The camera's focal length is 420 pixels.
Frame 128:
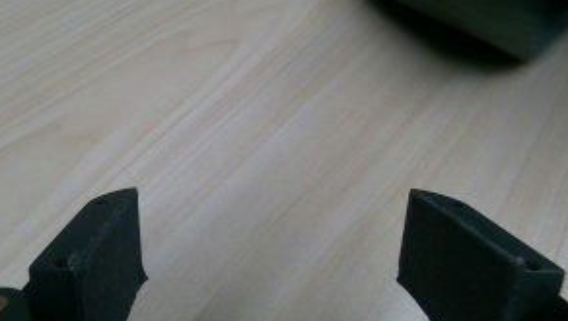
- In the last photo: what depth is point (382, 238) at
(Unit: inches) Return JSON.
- {"value_in": 5.7}
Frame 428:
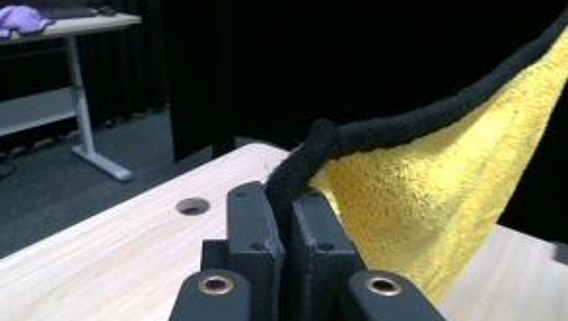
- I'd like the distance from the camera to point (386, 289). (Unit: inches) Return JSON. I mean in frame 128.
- {"value_in": 5.3}
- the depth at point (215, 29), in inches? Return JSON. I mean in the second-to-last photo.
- {"value_in": 8.0}
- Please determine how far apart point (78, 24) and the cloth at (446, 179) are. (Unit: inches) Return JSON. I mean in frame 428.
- {"value_in": 81.4}
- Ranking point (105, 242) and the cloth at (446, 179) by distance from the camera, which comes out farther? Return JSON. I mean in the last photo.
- {"value": "point (105, 242)"}
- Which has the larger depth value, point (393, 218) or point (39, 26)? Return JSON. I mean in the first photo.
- {"value": "point (39, 26)"}
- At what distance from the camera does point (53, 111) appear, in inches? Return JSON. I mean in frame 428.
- {"value_in": 84.5}
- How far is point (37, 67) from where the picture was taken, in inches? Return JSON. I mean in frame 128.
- {"value_in": 6.9}
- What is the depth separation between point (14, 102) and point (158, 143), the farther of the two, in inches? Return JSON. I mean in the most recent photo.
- {"value_in": 24.0}
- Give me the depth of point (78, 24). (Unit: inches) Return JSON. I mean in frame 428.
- {"value_in": 72.6}
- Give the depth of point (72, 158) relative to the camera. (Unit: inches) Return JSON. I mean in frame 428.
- {"value_in": 88.8}
